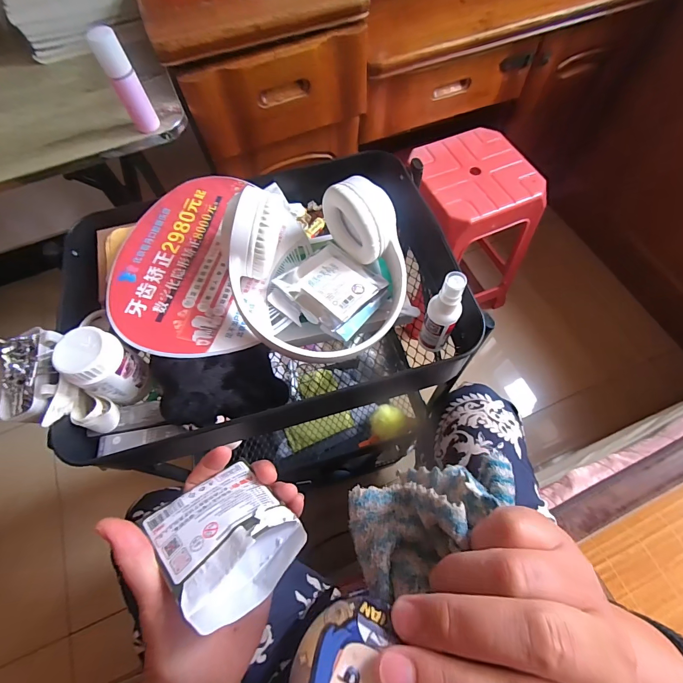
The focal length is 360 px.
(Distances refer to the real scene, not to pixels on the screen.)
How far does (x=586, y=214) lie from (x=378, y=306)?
161.6 cm

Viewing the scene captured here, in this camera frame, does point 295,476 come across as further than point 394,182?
Yes

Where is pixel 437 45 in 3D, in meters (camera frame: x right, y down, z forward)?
(0.203, -0.626, 0.754)

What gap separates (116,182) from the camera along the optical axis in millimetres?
725

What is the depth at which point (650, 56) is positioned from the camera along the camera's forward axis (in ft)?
3.672

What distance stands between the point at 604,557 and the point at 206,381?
62.2cm

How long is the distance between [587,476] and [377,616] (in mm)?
622

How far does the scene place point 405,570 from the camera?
182 millimetres

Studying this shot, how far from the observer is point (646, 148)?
129.3 centimetres

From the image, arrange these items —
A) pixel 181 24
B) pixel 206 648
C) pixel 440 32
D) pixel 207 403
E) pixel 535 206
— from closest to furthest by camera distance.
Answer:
pixel 206 648 → pixel 207 403 → pixel 181 24 → pixel 440 32 → pixel 535 206

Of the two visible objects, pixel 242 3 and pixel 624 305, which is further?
pixel 624 305

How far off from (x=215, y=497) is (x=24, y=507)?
1.672 m

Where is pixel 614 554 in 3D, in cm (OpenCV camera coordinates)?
(40.6, 31.6, 53.0)

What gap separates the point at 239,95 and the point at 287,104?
0.097 m

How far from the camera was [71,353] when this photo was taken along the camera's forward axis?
12.23 inches

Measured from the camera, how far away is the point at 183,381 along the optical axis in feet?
1.058

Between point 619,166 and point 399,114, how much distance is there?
1040 mm

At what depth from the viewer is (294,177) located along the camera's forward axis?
0.464 metres

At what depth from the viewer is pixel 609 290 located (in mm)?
1448

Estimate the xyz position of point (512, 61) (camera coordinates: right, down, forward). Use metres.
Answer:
(0.421, -0.690, 0.879)

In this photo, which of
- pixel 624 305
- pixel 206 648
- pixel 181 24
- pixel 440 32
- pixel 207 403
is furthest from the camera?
pixel 624 305

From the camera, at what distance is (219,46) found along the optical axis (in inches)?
23.25

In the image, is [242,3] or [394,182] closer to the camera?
[394,182]
